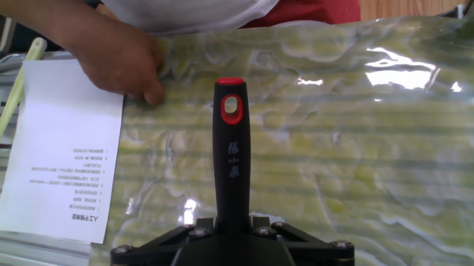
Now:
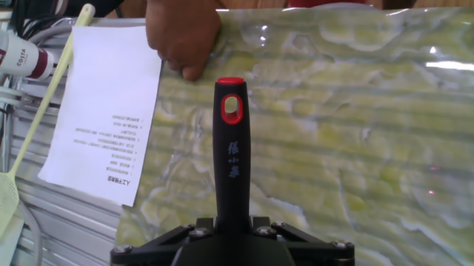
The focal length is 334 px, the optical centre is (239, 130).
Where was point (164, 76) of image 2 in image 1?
[127, 102]
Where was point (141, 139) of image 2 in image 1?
[106, 170]
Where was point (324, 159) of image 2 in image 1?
[300, 167]
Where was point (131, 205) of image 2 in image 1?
[101, 242]
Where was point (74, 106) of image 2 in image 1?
[28, 144]
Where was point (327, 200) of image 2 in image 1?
[308, 207]
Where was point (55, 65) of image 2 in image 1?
[3, 103]
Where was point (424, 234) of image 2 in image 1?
[403, 226]
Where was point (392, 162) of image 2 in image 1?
[364, 162]
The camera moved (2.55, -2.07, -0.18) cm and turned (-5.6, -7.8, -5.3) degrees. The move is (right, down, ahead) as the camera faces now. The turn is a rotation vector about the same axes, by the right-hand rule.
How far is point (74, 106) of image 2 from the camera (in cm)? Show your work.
In image 1: (28, 144)
Lens distortion: small
Without the rotation = (28, 144) rotated by (5.6, 7.8, 5.3) degrees = (87, 95)
Parallax in x = 87 − 74 = 13 px
Pixels from centre = 87 − 239 = -152 px
Depth = (focal length × move right − pixels from centre × move ahead) / parallax = (334 × 2.55 − (-152) × (-0.18)) / 13 = (851.7 − 27.36) / 13 = 824.34 / 13 = 63.4 cm
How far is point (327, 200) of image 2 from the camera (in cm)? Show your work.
In image 1: (308, 207)
Lens distortion: small
Without the rotation = (308, 207) rotated by (5.6, 7.8, 5.3) degrees = (349, 184)
Parallax in x = 349 − 327 = 22 px
Pixels from centre = 349 − 239 = 110 px
Depth = (focal length × move right − pixels from centre × move ahead) / parallax = (334 × 2.55 − 110 × (-0.18)) / 22 = (851.7 − (-19.8)) / 22 = 871.5 / 22 = 39.6 cm
